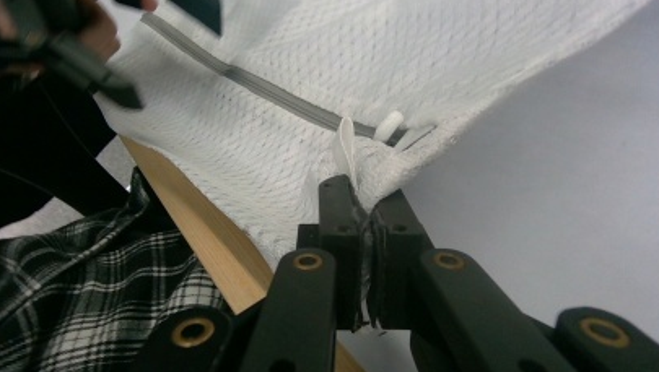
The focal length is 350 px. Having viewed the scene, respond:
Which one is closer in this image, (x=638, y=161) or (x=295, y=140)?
(x=638, y=161)

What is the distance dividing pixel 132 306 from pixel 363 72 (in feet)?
0.719

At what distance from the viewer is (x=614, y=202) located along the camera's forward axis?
0.130 meters

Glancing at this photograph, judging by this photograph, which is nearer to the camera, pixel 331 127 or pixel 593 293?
pixel 593 293

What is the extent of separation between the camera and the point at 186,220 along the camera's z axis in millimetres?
219

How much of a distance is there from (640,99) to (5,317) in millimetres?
361

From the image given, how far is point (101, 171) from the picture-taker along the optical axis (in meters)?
0.488

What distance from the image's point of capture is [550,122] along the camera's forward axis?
15.1 centimetres

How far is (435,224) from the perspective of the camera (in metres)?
0.150

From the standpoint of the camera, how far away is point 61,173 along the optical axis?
1.477 ft

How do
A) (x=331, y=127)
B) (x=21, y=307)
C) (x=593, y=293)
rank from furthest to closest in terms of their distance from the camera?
1. (x=21, y=307)
2. (x=331, y=127)
3. (x=593, y=293)

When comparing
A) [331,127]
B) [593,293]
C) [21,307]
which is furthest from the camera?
[21,307]

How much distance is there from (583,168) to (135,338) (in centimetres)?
27.1

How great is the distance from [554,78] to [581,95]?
1.4 centimetres

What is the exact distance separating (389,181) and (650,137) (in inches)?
4.35

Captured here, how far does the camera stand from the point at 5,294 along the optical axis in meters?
0.236

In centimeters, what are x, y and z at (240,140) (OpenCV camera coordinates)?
(-5.4, -2.7, 21.1)

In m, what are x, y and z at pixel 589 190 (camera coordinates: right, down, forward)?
(0.099, 0.002, 0.135)

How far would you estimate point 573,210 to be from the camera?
0.438 feet

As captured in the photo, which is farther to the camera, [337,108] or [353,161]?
[337,108]

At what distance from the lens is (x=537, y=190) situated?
14.1 centimetres

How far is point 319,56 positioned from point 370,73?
34 mm

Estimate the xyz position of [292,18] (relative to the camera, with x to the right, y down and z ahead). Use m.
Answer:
(-0.022, -0.099, 0.208)
